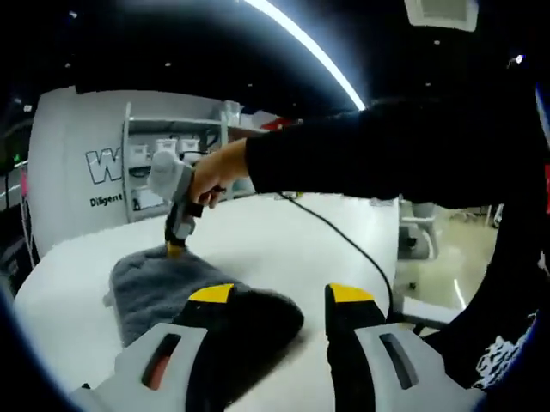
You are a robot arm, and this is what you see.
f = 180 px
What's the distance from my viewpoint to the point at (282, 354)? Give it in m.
Approximately 0.132 m
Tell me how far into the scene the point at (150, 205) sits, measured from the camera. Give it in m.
Approximately 2.017 m
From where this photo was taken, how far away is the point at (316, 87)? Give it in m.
Approximately 3.522 m
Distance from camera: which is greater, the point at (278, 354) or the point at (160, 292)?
The point at (160, 292)
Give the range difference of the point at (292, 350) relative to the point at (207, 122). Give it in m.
Approximately -2.253 m
